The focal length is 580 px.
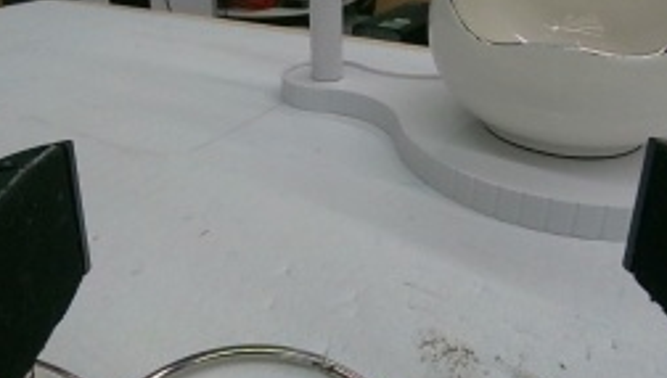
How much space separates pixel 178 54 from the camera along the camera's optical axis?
46.0 centimetres

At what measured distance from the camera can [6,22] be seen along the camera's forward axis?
22.84 inches

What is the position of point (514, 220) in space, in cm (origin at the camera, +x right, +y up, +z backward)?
(7.3, -1.2, -24.2)

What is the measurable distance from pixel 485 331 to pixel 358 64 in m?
0.228

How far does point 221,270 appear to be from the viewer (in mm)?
215

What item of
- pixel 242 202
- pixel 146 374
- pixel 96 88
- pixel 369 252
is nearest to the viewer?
pixel 146 374

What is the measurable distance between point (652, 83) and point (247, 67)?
27.8 cm

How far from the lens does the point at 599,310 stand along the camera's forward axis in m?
0.200

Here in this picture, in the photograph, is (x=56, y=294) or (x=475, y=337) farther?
(x=475, y=337)

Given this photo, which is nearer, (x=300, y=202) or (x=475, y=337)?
(x=475, y=337)

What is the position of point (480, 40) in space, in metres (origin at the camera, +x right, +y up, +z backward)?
(0.060, 0.061, -0.236)

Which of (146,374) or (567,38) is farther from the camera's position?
(567,38)

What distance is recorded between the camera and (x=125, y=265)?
21.6cm

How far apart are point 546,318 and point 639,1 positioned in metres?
0.180

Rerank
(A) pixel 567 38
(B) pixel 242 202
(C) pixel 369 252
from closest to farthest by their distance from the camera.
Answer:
(C) pixel 369 252 → (B) pixel 242 202 → (A) pixel 567 38

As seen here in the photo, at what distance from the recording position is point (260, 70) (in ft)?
1.368

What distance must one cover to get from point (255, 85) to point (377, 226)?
0.599ft

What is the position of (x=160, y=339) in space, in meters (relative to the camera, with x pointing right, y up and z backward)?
(-0.055, -0.048, -0.184)

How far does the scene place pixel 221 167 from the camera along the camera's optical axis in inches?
11.21

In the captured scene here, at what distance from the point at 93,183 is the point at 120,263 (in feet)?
0.227

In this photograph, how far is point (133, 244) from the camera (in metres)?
0.228

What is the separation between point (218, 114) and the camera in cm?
34.4

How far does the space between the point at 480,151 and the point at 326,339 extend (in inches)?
4.97
